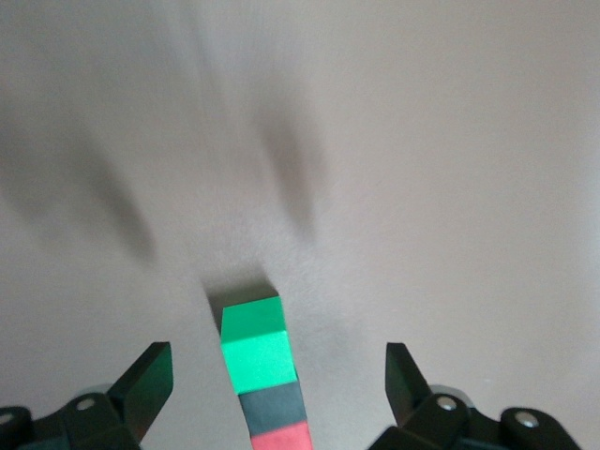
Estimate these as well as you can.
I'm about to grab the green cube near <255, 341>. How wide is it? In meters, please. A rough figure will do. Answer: Around 0.03m, I'd say.
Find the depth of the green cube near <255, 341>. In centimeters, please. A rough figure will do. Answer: The camera is 18cm from the green cube near <255, 341>.
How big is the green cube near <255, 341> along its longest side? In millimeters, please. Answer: Estimated 48mm.
